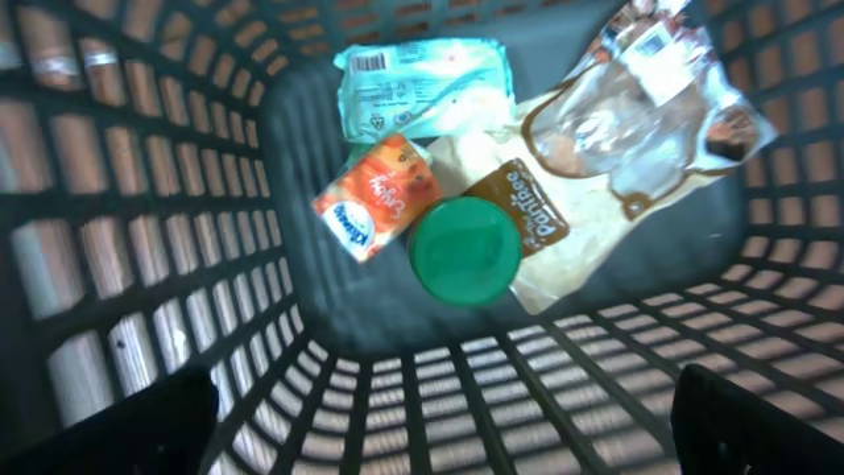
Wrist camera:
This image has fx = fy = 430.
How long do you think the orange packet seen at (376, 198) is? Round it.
8 cm
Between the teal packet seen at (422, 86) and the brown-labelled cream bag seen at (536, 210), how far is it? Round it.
12 cm
